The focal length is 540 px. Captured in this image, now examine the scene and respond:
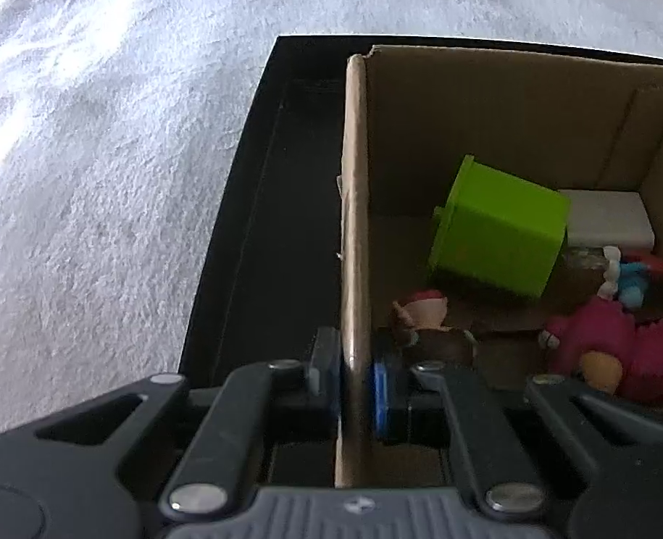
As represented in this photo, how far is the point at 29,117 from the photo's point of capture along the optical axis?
32.4 centimetres

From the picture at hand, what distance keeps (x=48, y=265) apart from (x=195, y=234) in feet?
0.258

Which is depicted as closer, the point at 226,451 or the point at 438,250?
the point at 226,451

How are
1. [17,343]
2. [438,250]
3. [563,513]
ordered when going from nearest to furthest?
[563,513] → [438,250] → [17,343]

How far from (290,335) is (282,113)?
0.446 feet

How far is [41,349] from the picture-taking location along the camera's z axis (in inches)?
8.54

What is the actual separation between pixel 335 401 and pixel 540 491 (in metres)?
0.047

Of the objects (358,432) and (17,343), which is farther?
(17,343)

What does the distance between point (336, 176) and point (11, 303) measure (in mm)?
175

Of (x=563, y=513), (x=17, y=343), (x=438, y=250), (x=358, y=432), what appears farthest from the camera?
(x=17, y=343)

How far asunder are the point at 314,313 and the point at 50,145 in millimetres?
211

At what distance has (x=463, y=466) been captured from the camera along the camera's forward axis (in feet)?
0.223

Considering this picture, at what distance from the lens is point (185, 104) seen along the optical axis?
313 mm

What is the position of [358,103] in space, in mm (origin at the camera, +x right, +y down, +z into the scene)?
(8, -50, 158)

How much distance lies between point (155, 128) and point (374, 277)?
17.1 centimetres

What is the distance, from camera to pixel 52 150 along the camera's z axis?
0.978 ft

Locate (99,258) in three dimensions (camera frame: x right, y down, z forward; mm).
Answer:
(-113, -3, 245)

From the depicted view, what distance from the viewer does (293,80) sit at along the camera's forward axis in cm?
30.3

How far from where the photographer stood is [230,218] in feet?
0.753

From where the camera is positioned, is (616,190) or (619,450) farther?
(616,190)

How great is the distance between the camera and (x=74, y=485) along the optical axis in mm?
61

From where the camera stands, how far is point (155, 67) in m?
0.351

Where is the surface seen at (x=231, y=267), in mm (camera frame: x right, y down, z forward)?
(-42, 0, 226)
